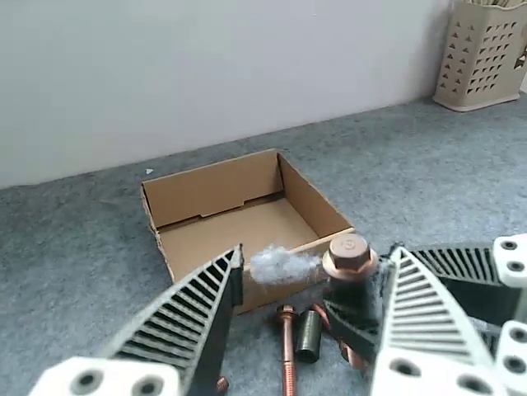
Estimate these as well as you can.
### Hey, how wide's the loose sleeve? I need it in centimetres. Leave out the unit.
1.7

